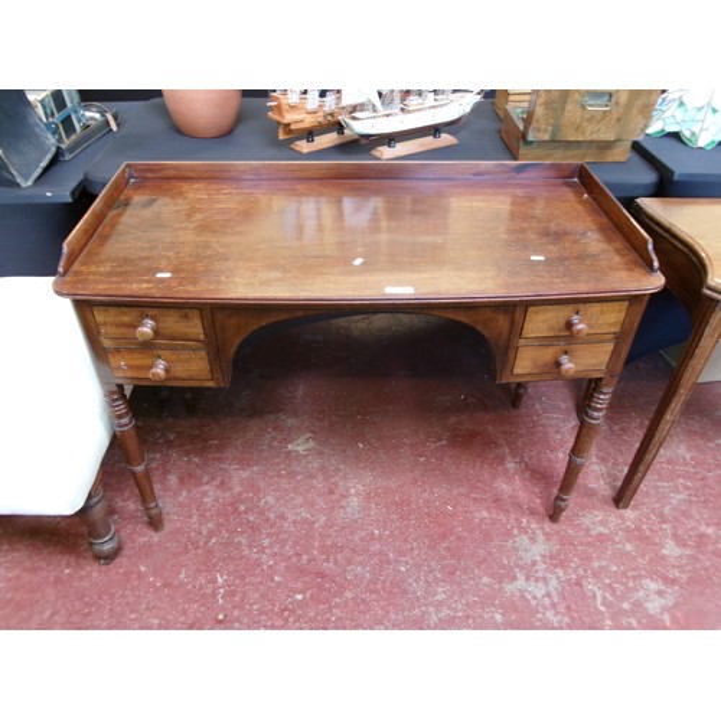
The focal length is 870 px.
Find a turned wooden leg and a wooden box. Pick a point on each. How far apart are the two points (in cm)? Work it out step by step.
Turned wooden leg: pixel (133, 452), depth ≈ 184.0 cm
Wooden box: pixel (577, 124), depth ≈ 198.0 cm
Offset in the image plane ≈ 122.2 cm
Depth offset = 198.0 - 184.0 = 14.0 cm
Distance = sqrt(offset in the image plane^2 + depth offset^2) = sqrt(122.2^2 + 14.0^2) = 123.0 cm
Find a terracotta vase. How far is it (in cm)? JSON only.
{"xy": [204, 111], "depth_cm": 209.9}
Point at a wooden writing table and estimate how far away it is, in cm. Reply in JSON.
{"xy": [358, 261], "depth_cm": 168.0}
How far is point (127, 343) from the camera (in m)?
1.656
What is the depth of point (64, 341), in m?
1.833
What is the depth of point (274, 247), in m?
1.718
